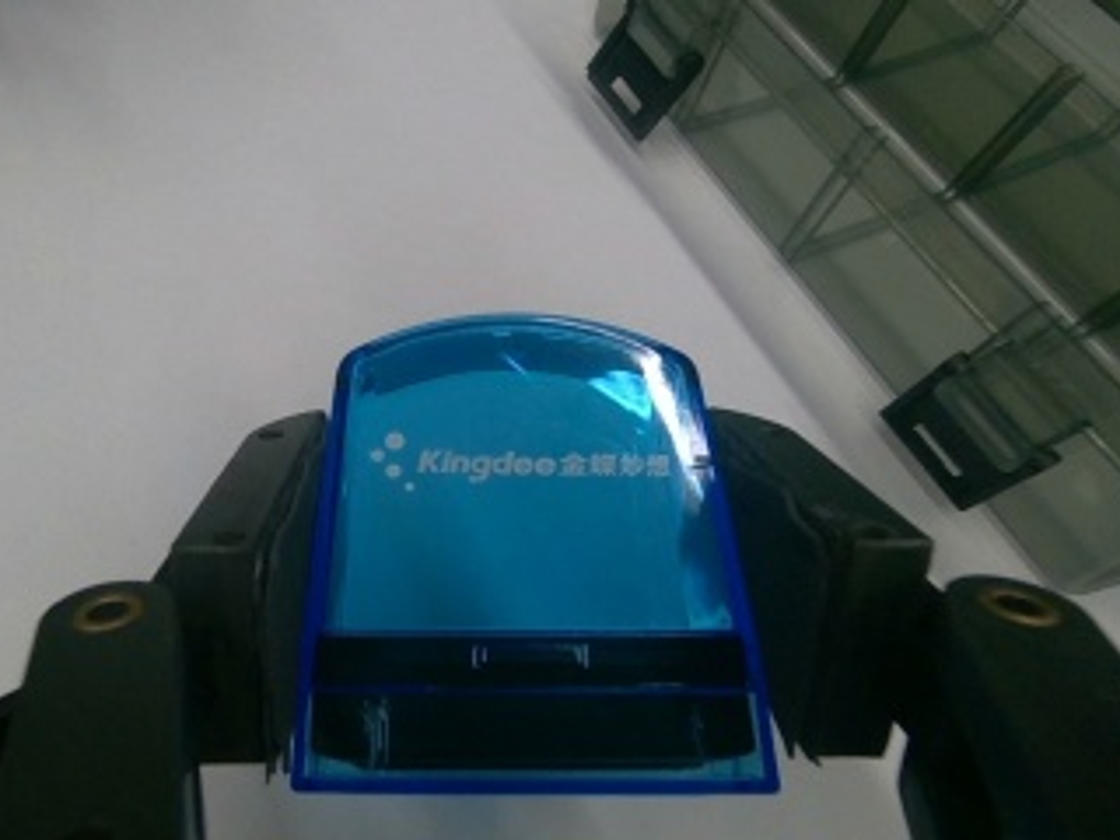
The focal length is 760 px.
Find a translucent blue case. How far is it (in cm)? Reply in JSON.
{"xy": [530, 659], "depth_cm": 7.7}
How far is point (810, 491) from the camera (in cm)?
7.8
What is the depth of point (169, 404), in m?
0.158
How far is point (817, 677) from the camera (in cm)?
7.3
